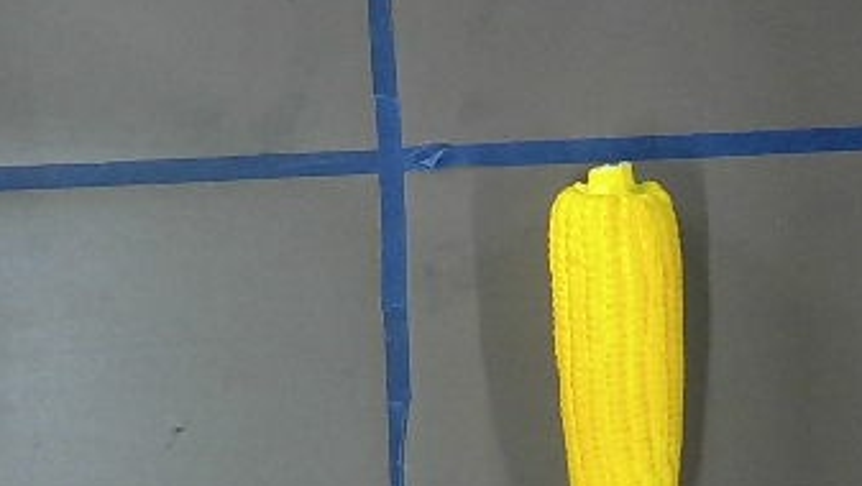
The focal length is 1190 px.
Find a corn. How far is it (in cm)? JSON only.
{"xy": [615, 244], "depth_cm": 44.8}
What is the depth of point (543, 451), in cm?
50.0
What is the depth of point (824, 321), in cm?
49.6
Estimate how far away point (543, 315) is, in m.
0.493
